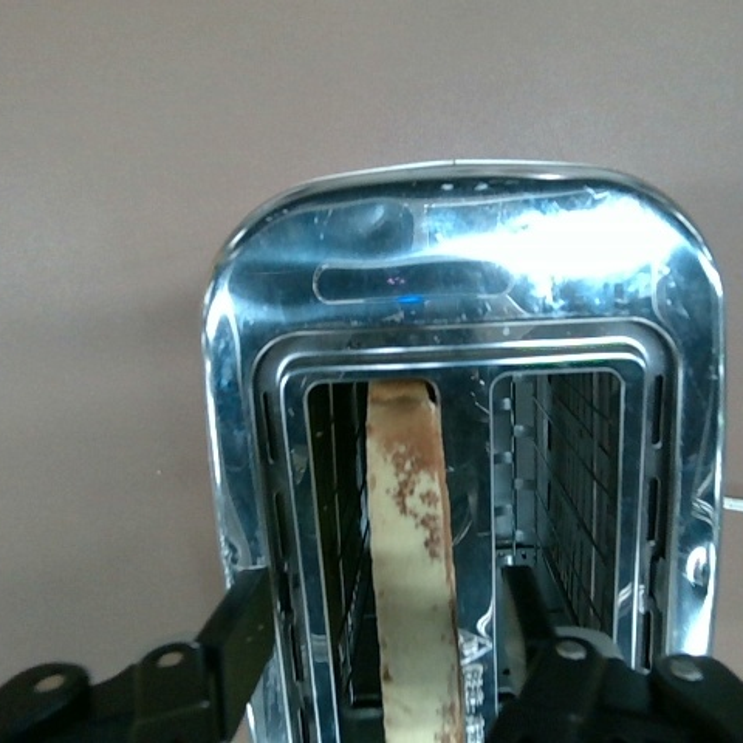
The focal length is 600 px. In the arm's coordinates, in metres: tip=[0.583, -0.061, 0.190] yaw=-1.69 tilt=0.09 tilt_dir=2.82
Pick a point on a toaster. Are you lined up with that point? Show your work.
Toaster: pixel (548, 293)
Going straight down, the gripper lands at: (386, 591)
Gap right in the image ≈ 0.044 m
Gap up in the image ≈ 0.080 m
Image right, in the arm's axes = (cos(yaw), sin(yaw)) = (cos(-1.69), sin(-1.69)) = (-0.119, -0.993)
Image up, in the arm's axes = (-sin(yaw), cos(yaw)) = (0.993, -0.119)
Move = gap right × image right + gap up × image up = 0.044 × (-0.119, -0.993) + 0.080 × (0.993, -0.119) = (0.074, -0.053) m
Goal = tip + move = (0.583, -0.061) + (0.074, -0.053) = (0.657, -0.114) m
Distance to move = √(0.074² + (-0.053)²) = 0.091 m
Lined up (within 0.02 m)? 0.091 ≥ 0.02, so no
